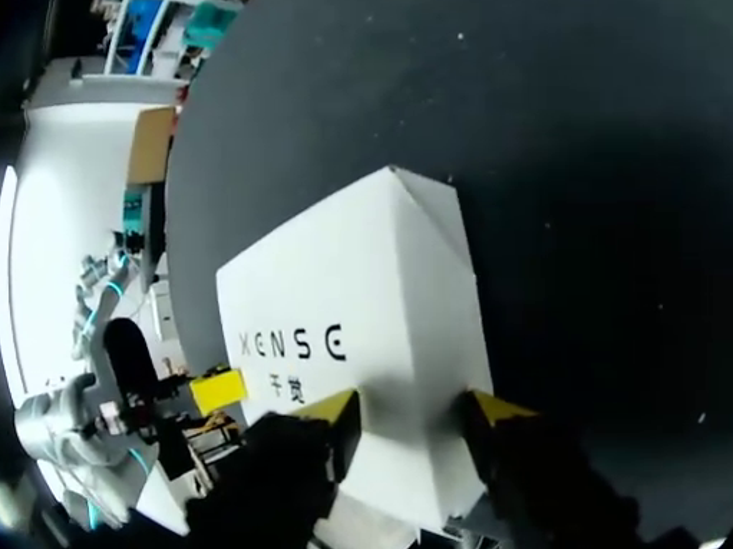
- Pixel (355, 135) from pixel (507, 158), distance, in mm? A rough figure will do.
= 94
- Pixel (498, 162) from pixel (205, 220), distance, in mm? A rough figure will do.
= 391
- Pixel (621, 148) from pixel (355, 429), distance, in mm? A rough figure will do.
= 146
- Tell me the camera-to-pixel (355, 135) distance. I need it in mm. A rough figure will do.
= 166
